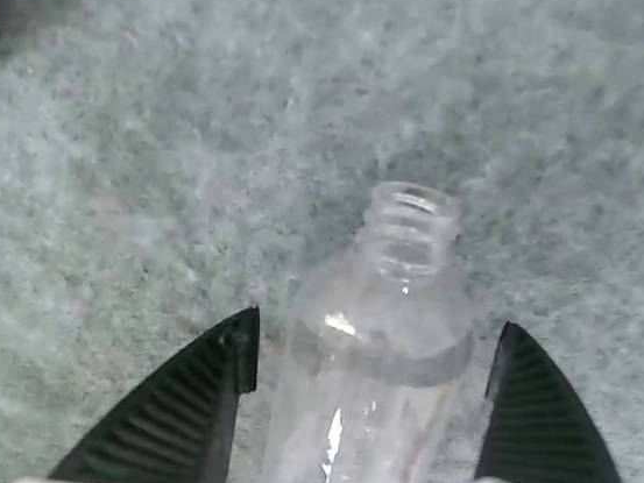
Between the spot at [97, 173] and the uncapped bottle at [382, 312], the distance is 79 mm.
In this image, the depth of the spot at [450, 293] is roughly 138 mm.
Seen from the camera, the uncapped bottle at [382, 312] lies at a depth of 136 mm.
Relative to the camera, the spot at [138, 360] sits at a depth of 151 mm.
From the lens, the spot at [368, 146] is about 122 mm away.
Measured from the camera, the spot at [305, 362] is 144 mm away.
